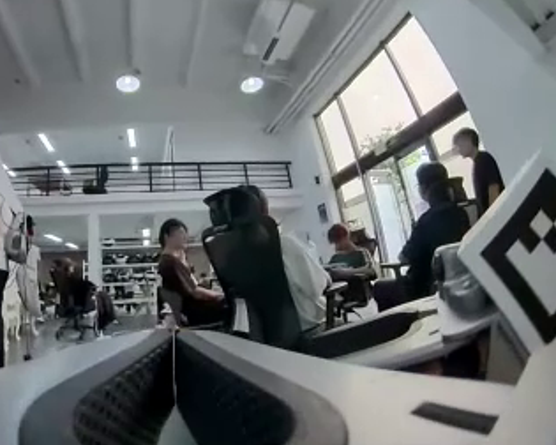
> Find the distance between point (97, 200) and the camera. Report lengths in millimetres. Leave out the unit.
5142
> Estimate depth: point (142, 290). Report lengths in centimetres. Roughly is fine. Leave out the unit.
555
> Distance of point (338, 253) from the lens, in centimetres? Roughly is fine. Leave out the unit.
313
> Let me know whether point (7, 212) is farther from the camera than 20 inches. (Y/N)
Y.
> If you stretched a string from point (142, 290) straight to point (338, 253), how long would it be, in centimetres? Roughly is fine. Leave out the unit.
462
